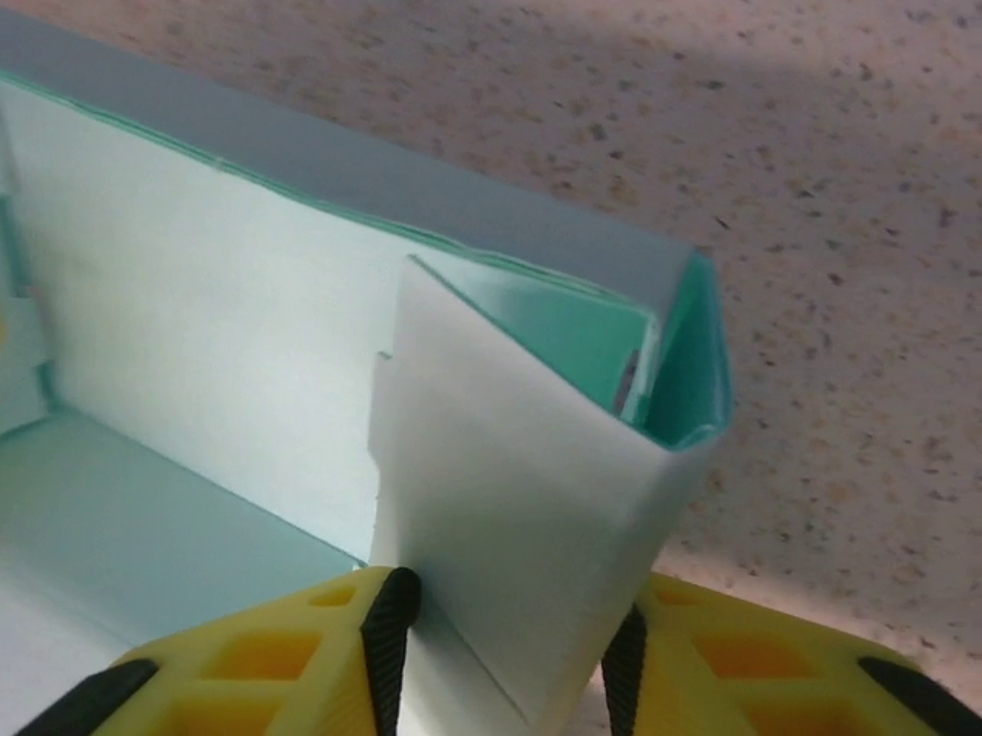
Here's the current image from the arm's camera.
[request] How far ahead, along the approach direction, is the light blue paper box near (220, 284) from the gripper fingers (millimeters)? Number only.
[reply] 48
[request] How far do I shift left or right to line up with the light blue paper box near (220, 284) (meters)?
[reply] 0.057 to the left
